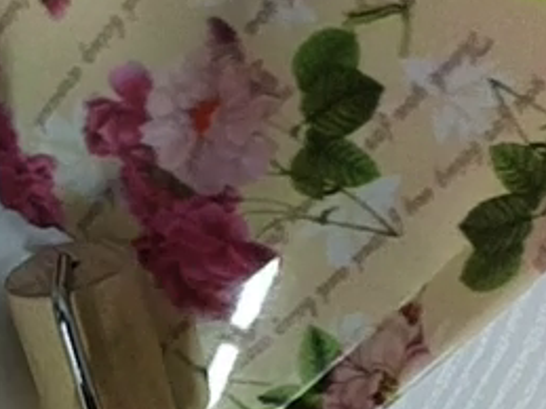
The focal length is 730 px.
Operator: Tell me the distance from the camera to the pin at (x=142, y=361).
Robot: 0.152 m
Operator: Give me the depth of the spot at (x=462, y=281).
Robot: 0.161 m
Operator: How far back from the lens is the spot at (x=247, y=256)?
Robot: 0.169 m
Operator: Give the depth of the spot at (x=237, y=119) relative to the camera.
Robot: 0.159 m
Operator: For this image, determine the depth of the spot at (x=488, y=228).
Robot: 0.162 m
